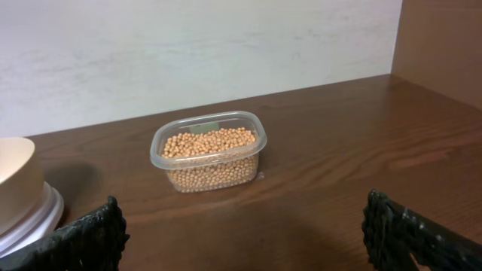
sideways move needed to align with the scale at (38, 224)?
Left: 246 millimeters
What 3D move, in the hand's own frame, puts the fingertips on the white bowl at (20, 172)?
Left: 244 millimeters, then down: 79 millimeters, then forward: 154 millimeters
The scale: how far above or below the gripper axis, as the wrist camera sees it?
Down: 152 millimeters
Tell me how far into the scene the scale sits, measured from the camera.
295 millimeters
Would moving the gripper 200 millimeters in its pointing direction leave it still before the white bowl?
No
